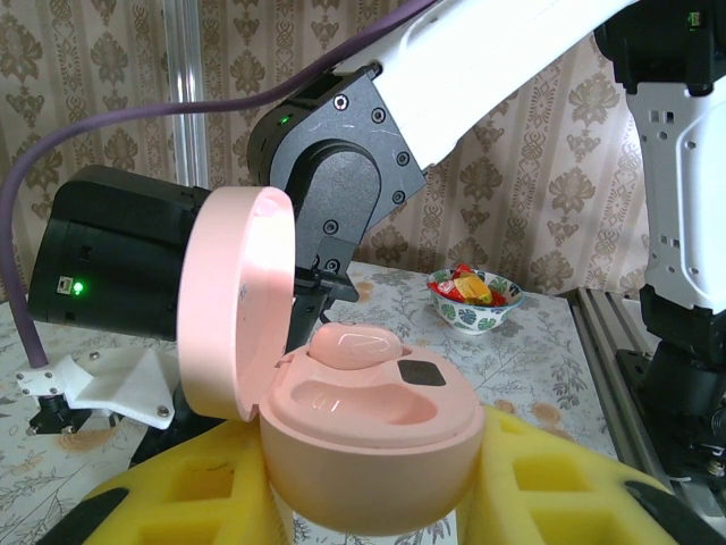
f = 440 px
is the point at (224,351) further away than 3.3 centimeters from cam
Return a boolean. true
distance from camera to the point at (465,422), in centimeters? 6.7 centimeters
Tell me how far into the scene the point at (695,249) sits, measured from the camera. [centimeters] 33.7 centimeters
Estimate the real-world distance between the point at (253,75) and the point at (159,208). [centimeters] 67.6 centimeters
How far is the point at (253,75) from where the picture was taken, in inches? 30.3 inches
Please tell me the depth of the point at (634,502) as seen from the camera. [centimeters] 5.7 centimeters
